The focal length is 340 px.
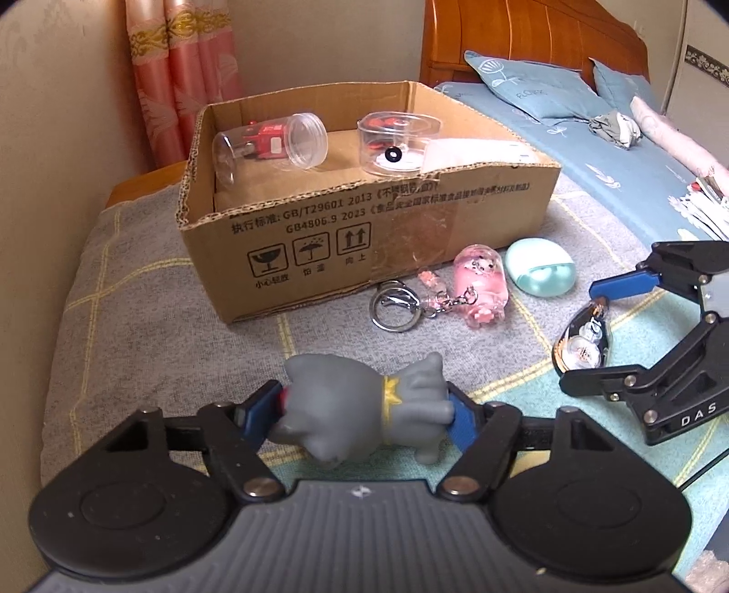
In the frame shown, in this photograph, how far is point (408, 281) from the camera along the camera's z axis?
0.23 m

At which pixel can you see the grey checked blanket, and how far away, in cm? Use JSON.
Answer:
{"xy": [137, 319], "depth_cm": 19.7}

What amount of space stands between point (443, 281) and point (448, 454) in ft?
0.35

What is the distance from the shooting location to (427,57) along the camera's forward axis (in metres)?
1.00

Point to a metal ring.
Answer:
[394, 304]

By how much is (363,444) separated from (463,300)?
109 mm

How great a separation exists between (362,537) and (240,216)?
13.9 cm

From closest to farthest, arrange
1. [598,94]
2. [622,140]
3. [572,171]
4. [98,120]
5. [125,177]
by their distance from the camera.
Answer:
[98,120] → [125,177] → [572,171] → [622,140] → [598,94]

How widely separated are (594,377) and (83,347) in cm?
32.6

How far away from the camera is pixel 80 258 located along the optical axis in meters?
0.24

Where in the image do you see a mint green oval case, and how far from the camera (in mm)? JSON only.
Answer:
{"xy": [540, 274], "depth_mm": 213}

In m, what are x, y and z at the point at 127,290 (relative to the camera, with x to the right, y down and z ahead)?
(-0.175, -0.012, 0.212)

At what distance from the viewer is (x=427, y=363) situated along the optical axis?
0.424ft

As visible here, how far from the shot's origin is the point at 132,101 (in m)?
0.44

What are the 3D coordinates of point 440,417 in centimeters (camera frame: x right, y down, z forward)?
(2.9, 4.1, 11.8)

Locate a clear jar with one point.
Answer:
(269, 146)

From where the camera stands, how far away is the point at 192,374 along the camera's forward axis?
17.6 centimetres

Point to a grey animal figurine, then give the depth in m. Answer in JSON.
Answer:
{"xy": [365, 406], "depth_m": 0.120}

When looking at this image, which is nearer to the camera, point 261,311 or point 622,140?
point 261,311

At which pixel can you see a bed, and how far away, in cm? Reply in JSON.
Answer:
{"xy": [615, 160], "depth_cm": 71.0}

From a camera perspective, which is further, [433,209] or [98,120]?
[98,120]

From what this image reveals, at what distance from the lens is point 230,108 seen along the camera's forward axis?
0.30 m

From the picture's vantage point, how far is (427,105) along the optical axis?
33.9 centimetres
